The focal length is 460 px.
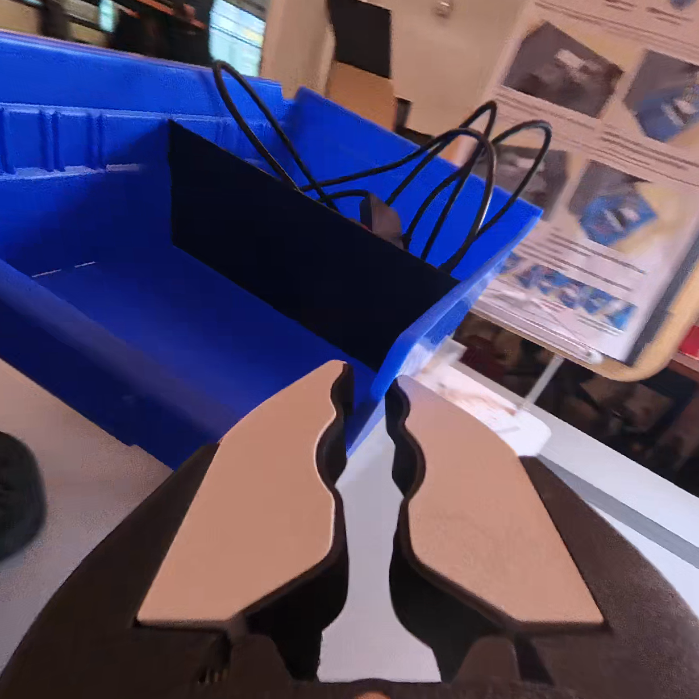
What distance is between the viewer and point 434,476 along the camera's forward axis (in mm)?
85

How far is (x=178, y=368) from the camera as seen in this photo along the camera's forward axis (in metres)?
0.220

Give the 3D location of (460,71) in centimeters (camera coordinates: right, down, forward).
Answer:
(108.2, -258.5, 468.4)

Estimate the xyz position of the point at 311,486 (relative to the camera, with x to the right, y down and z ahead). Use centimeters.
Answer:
(-0.7, 2.6, 8.3)

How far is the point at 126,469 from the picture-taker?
37.7 centimetres

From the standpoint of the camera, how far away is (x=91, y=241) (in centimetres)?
26.1

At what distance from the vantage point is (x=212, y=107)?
302mm

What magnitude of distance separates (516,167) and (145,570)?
1.968ft

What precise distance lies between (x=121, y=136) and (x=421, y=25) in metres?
5.500

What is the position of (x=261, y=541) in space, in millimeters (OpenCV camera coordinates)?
(-14, 32, 72)

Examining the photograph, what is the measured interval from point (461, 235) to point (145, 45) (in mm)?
3864

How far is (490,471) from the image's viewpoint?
85mm

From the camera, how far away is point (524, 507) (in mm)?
77

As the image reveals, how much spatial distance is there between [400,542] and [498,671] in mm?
23

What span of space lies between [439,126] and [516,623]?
5364mm

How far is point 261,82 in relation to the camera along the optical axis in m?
0.328

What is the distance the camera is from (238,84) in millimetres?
316
